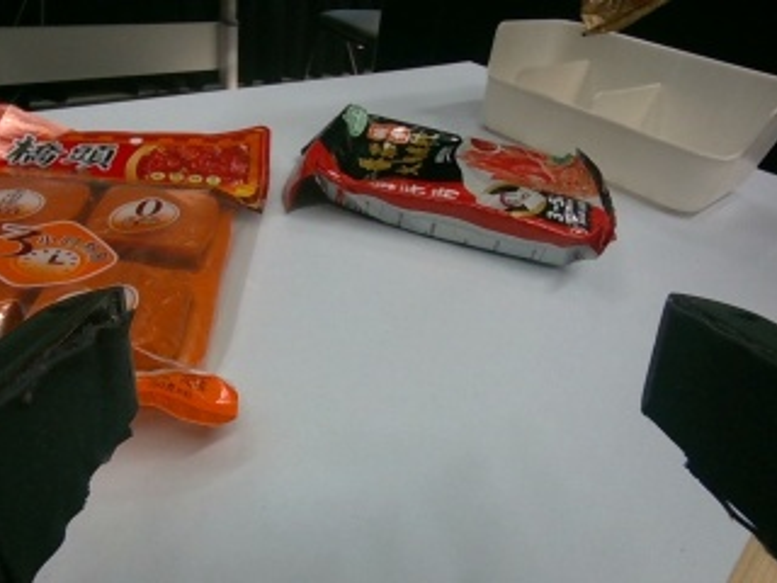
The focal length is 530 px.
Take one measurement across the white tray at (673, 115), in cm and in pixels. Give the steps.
Physical size ~ 22.0 cm
Edge pixels: (489, 79), (763, 153)
Size in pixels = sqrt((763 - 489)**2 + (153 - 79)**2) = 284 px
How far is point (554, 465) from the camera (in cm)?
20.8
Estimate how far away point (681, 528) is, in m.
0.192
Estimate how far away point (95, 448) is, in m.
0.074
